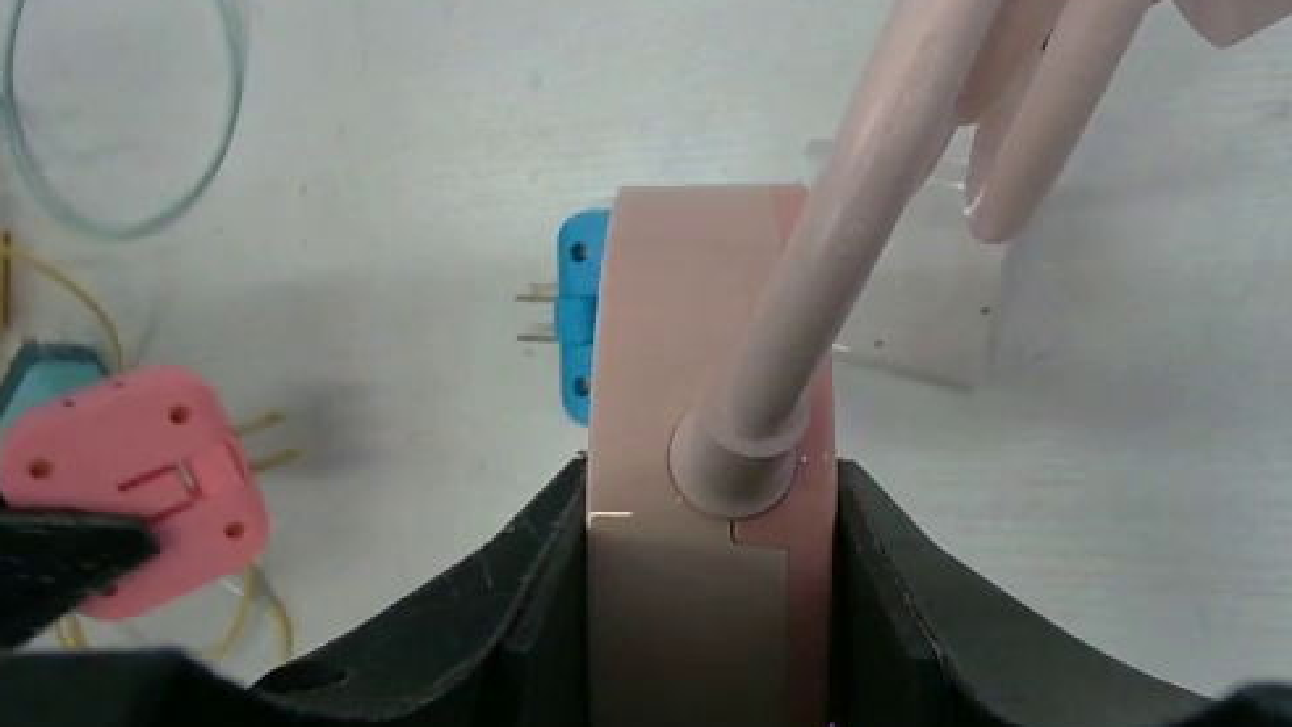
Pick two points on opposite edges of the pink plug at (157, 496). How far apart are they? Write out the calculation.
Actual span ≈ 6.3 cm
Edges: (107, 382), (197, 586)
Apparent span = √((197 − 107)² + (586 − 382)²) = 223 px
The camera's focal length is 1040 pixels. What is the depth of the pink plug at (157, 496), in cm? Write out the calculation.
Depth = focal length × actual span ÷ apparent span = 1040 × 6.3 ÷ 223 = 29.4 cm
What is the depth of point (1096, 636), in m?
0.273
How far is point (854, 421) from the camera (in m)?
0.294
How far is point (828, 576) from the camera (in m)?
0.116
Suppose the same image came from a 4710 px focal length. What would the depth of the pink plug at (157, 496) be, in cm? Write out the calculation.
Depth = focal length × actual span ÷ apparent span = 4710 × 6.3 ÷ 223 = 133.1 cm
